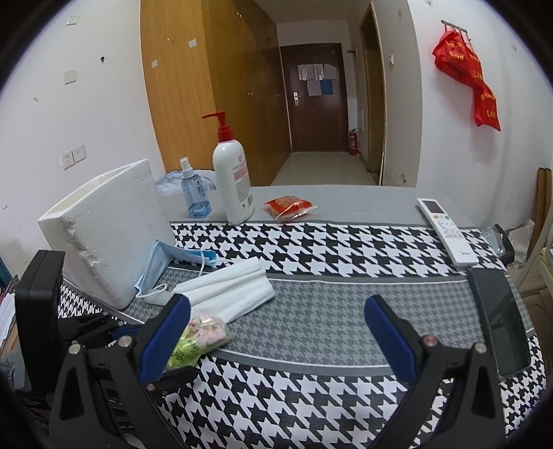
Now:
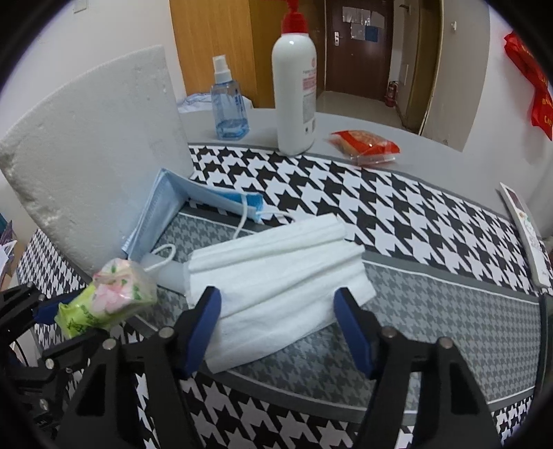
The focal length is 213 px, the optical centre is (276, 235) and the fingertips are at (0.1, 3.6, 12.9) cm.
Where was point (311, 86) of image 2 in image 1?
[241, 176]
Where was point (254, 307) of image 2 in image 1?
[207, 304]
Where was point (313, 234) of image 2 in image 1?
[240, 269]
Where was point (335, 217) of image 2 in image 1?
[257, 258]
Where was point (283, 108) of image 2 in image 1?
[225, 194]
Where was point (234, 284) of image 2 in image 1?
[196, 296]
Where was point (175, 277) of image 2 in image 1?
[166, 298]
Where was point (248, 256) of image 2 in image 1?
[204, 283]
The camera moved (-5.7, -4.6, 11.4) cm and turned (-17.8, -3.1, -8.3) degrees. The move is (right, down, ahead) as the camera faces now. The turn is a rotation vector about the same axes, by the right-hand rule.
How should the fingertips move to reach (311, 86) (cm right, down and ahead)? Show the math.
Same point in image 1: (241, 176)
Lens distortion: too large to triangulate
Depth by eye ~ 18.6 cm
Right of the camera ~ 3.8 cm
Down from the camera ~ -16.0 cm
Offset = (right, down, depth) - fingertips = (3.8, -16.0, 18.6) - (0.1, 3.6, 12.9) = (3.7, -19.6, 5.7) cm
Between the fingers? no
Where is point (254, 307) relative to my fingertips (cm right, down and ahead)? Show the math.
Same point in image 1: (207, 304)
Lens distortion: too large to triangulate
Depth by eye ~ 11.8 cm
Right of the camera ~ -1.3 cm
Down from the camera ~ 4.2 cm
Offset = (right, down, depth) - fingertips = (-1.3, 4.2, 11.8) - (0.1, 3.6, 12.9) = (-1.4, 0.6, -1.1) cm
Between the fingers? yes
